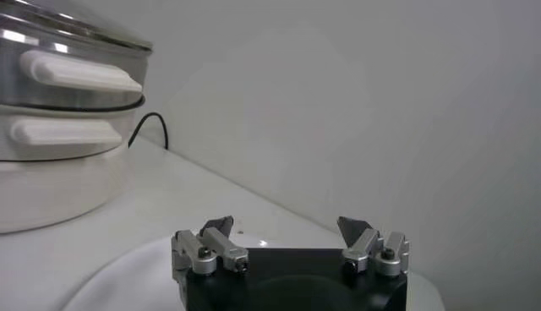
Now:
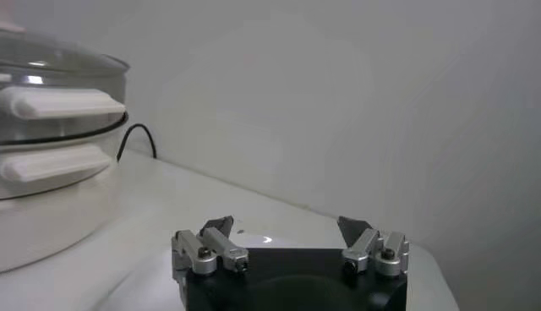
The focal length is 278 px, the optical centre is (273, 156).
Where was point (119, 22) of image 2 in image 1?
[151, 12]
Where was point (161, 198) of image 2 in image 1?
[166, 187]
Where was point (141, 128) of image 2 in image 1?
[157, 118]
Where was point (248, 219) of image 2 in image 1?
[249, 221]
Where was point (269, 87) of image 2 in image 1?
[287, 91]
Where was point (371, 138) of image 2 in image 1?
[385, 155]
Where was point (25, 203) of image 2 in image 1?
[31, 168]
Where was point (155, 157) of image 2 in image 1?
[166, 148]
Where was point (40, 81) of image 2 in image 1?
[65, 50]
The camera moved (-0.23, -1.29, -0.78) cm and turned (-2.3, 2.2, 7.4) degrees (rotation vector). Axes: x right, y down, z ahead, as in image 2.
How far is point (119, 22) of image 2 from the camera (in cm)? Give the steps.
In image 1: (151, 12)
Lens distortion: small
Without the rotation = (151, 12) rotated by (2.3, -2.2, -7.4) degrees = (116, 13)
Disparity in y = 13 - 22 = -9 px, too small to triangulate
Depth ≈ 59.5 cm
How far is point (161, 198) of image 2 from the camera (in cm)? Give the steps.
In image 1: (166, 187)
Lens distortion: small
Without the rotation = (166, 187) rotated by (2.3, -2.2, -7.4) degrees = (158, 191)
Disparity in y = 191 - 198 = -7 px, too small to triangulate
Depth ≈ 50.0 cm
